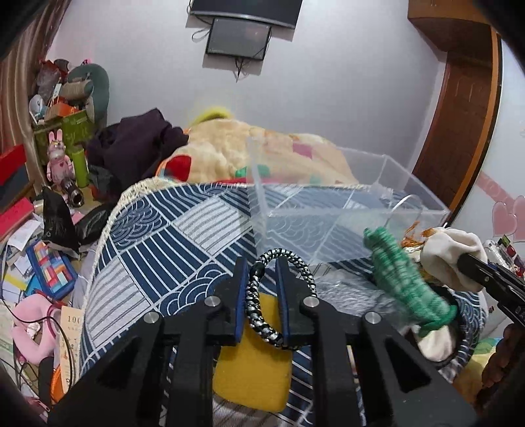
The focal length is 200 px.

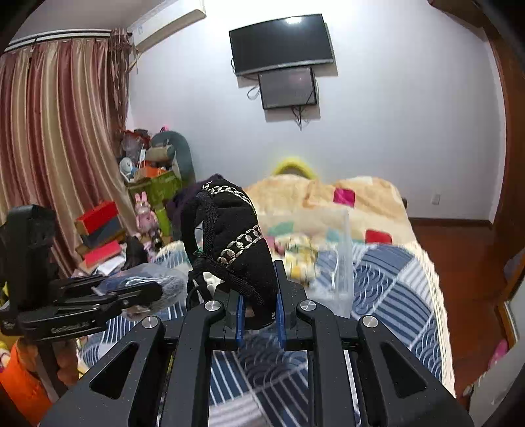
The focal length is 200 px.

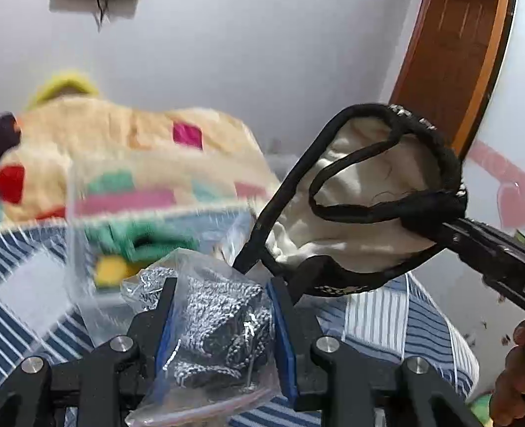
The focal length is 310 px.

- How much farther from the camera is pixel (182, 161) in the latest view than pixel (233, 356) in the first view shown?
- 57.4 cm
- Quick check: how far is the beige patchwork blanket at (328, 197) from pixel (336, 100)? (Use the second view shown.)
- about 95.4 cm
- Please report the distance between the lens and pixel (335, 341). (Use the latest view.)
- about 8.5 cm
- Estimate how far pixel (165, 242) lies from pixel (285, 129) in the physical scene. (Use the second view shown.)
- about 115.6 cm
